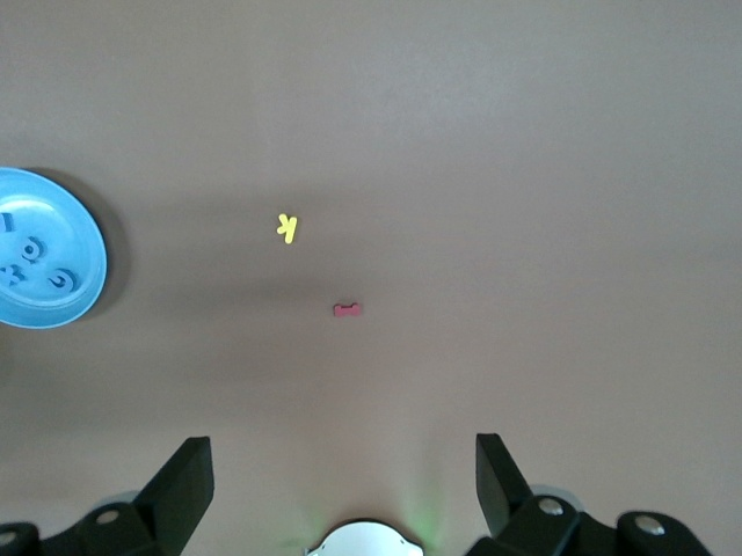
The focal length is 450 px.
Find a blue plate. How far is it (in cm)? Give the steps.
Pixel: (52, 248)
Edges: (53, 183), (53, 327)
Apparent span = 327 - 183 = 144 px
Real span ≈ 17.9 cm
Distance from the camera = focal length · real span / apparent span = 450 · 17.9 / 144 = 55.9 cm
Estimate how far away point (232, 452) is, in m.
0.658
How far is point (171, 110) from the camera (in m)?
0.514
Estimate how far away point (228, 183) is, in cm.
54.1
